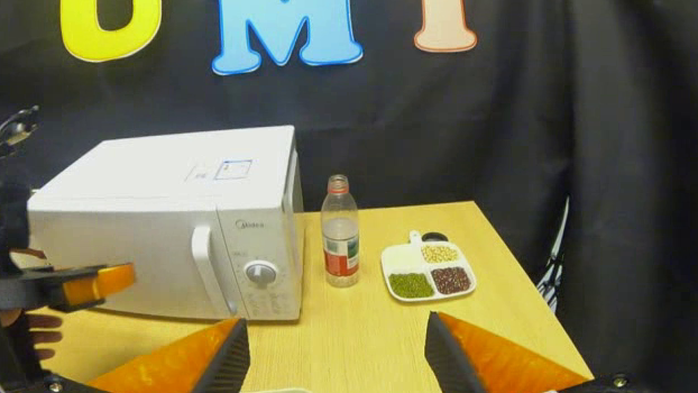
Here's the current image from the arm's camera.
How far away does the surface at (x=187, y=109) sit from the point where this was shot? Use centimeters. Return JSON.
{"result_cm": 71.7}
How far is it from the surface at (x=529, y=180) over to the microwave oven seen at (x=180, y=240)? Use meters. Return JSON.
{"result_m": 0.793}
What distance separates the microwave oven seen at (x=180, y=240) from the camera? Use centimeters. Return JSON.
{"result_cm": 40.9}
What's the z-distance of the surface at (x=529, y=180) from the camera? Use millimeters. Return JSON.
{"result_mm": 826}
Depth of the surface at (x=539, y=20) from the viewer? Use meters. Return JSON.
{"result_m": 0.684}
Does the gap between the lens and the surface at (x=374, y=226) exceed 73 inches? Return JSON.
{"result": false}
